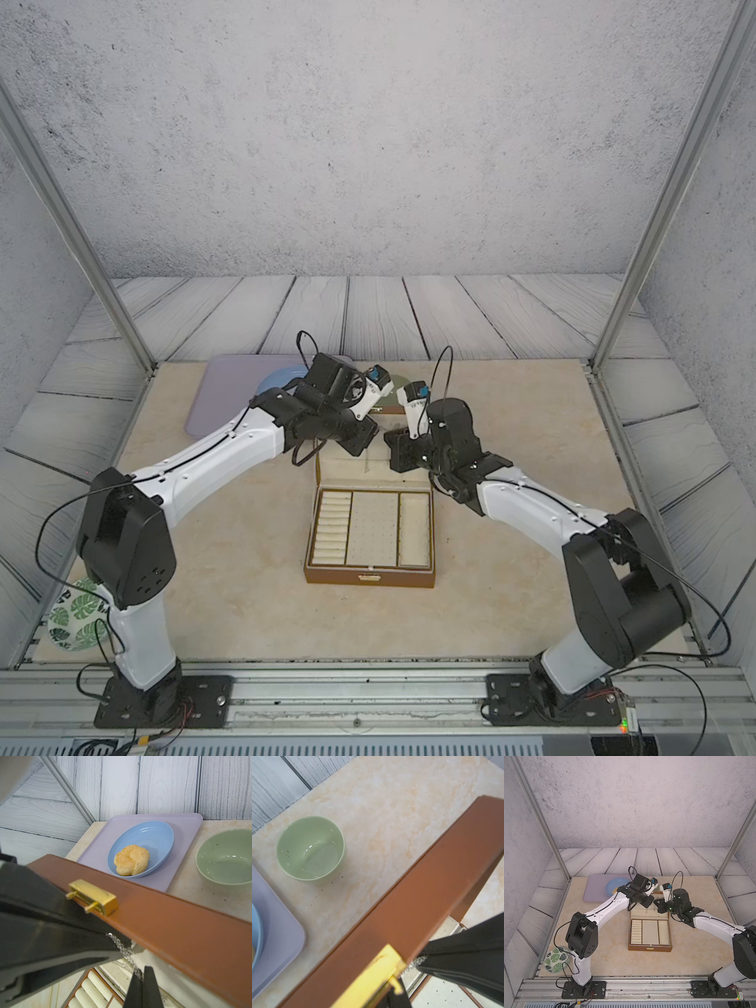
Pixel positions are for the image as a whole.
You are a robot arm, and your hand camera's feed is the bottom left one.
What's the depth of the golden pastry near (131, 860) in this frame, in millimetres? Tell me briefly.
The golden pastry near (131, 860) sits 343 mm from the camera.
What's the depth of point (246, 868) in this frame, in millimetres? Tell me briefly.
Point (246, 868) sits 234 mm from the camera.
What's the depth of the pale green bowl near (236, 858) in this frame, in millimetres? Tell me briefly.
The pale green bowl near (236, 858) sits 248 mm from the camera.
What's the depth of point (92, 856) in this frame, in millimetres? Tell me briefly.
Point (92, 856) sits 511 mm from the camera.
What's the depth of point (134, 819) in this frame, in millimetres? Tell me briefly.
Point (134, 819) sits 506 mm from the camera.
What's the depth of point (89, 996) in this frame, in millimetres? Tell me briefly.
Point (89, 996) sits 200 mm from the camera.
